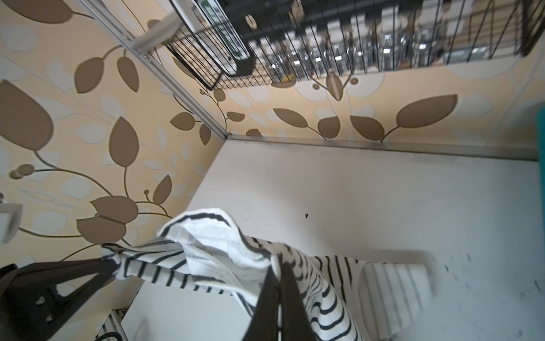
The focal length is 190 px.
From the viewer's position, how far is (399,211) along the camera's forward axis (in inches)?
15.58

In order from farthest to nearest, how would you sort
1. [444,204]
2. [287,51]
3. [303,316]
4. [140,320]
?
1. [140,320]
2. [444,204]
3. [287,51]
4. [303,316]

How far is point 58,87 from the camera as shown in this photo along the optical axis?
513 millimetres

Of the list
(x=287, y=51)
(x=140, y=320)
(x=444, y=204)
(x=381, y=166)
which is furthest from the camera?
(x=140, y=320)

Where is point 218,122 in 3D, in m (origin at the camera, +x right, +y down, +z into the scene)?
(-0.276, -0.184, 0.867)

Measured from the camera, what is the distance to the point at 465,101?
340 mm

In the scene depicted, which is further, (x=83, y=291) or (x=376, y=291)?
(x=376, y=291)

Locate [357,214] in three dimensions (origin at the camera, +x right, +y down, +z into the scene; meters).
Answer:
(0.180, 0.104, 0.433)

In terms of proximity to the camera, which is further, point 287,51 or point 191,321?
point 191,321

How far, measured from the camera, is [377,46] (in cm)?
17.2

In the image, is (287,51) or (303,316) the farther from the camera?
(287,51)

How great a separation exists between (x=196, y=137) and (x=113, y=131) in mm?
280

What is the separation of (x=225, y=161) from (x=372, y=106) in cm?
57.0

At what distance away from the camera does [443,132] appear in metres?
0.408

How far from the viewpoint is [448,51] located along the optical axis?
15.3 cm

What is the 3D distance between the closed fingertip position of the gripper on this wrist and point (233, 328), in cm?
47.3

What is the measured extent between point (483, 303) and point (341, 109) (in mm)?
408

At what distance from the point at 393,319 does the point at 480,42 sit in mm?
365

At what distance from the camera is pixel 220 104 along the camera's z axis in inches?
28.05

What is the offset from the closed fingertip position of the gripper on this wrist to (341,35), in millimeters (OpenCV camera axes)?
(59, -164, 82)

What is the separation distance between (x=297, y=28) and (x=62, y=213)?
2.558ft

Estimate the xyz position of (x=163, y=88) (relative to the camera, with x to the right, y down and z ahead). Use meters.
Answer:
(-0.432, -0.273, 0.712)

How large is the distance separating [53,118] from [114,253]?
1.751 feet

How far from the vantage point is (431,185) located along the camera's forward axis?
391 millimetres

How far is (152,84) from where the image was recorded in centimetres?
68.2

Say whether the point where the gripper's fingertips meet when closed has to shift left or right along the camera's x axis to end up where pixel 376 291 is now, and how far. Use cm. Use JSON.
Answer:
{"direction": "right", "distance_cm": 16.6}

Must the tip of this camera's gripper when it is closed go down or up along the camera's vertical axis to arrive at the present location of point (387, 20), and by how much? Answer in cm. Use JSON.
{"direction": "up", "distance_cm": 15.9}
